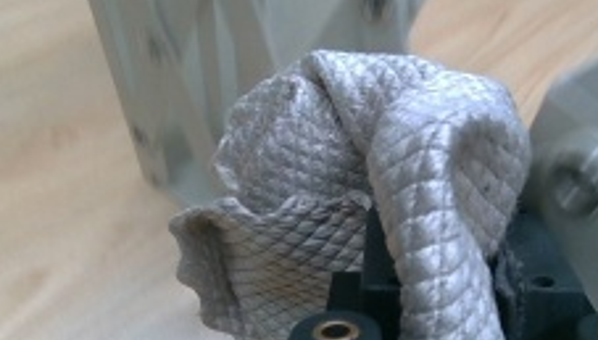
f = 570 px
> Distance from camera: which is greater, the spot at (396, 204) or the spot at (338, 225)?
1) the spot at (338, 225) 2) the spot at (396, 204)
1) the spot at (338, 225)
> Distance from camera: which is greater, the spot at (235, 191) or the bunched grey cloth near (412, 198)?
1) the spot at (235, 191) 2) the bunched grey cloth near (412, 198)
1) the spot at (235, 191)
> Distance from camera: which is greater, the spot at (77, 1) or the spot at (154, 172)?
1) the spot at (77, 1) 2) the spot at (154, 172)
1) the spot at (77, 1)
> depth from camera for the spot at (338, 304)
1) 2 inches 2) 1 inch 3) 3 inches
3) 3 inches
> how far away is the bunched grey cloth near (412, 198) from the spot at (77, 1)
1) 20 inches 2) 7 inches 3) 12 inches
3) 12 inches
> Could you check if the spot at (496, 114) is closer to the camera than 2 inches?
1) Yes 2) No
2) No
